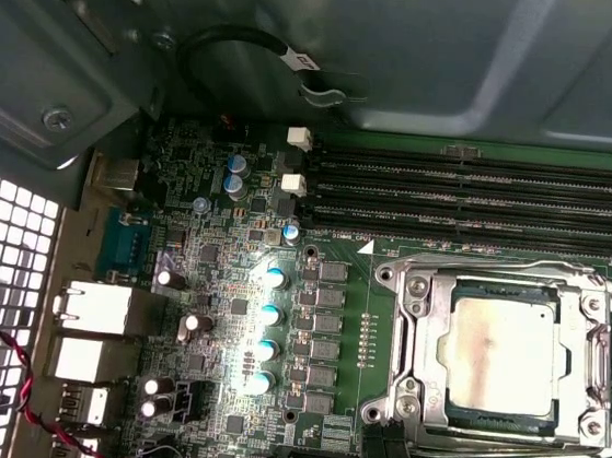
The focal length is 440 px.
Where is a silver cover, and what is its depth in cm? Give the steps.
Location: (597, 357)
Edge pixels: (392, 355), (610, 360)
Span in pixels = √((610 − 392)² + (360 − 355)²) = 218 px
Actual span ≈ 8.3 cm
Depth = focal length × actual span / span in pixels = 440 × 8.3 / 218 = 16.8 cm
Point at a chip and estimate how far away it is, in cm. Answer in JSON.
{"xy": [506, 354], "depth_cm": 16.5}
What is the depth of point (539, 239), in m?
0.178
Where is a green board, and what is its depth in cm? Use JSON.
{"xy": [339, 319], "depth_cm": 17.3}
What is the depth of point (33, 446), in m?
0.146
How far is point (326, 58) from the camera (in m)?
0.153
